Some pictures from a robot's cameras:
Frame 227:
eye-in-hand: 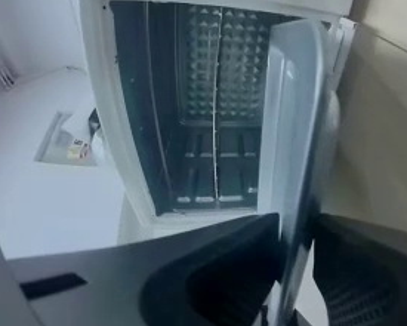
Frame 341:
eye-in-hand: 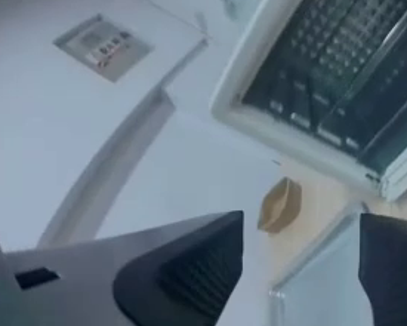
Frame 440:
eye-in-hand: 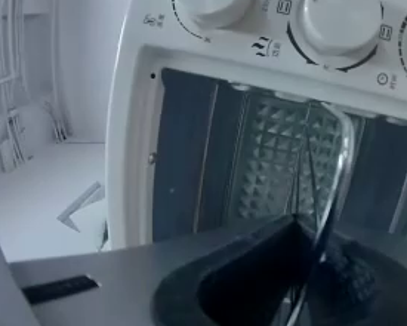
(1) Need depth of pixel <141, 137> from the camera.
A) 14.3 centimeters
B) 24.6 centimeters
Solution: A
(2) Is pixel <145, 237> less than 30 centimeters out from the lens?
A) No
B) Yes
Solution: B
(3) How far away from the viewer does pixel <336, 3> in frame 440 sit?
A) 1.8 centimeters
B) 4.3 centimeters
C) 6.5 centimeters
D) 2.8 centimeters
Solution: C
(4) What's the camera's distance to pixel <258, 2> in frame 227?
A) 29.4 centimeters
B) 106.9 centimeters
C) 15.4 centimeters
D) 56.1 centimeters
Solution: C
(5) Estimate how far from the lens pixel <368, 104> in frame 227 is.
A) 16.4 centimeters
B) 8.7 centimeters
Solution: A
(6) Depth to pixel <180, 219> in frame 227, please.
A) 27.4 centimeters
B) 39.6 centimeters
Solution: B
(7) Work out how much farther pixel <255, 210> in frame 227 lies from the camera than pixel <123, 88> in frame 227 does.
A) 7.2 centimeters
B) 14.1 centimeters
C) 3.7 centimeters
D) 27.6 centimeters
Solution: B
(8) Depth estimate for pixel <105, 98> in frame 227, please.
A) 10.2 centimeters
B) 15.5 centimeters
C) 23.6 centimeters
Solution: C
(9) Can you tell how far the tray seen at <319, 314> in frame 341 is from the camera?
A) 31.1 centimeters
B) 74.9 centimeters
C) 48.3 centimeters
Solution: A
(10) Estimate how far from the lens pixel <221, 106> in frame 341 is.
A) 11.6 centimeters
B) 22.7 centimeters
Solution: B
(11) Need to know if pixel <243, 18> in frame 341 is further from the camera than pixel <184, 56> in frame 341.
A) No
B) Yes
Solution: A
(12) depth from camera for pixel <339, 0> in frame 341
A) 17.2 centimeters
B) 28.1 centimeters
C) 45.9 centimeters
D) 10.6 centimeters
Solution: B
